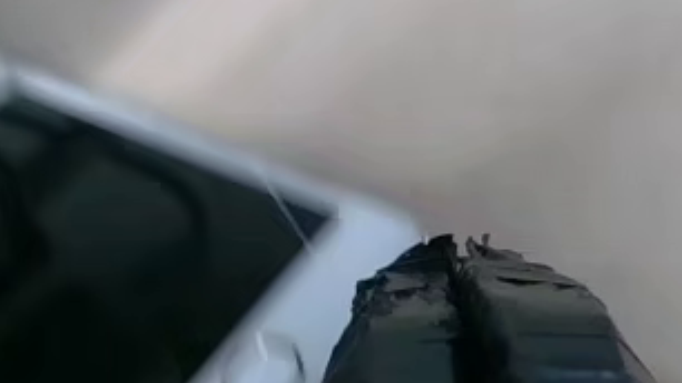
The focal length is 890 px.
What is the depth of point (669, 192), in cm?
12.1
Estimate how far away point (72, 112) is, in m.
0.15
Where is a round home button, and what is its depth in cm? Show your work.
Position in the image: (264, 379)
Edges: (223, 378), (304, 378)
Apparent size = 304 - 223 = 81 px
True size ≈ 1.0 cm
Depth = focal length · true size / apparent size = 890 · 1.0 / 81 = 11.0 cm
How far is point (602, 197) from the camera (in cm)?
12.3
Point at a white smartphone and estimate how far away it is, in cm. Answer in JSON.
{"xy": [179, 350], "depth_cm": 11.2}
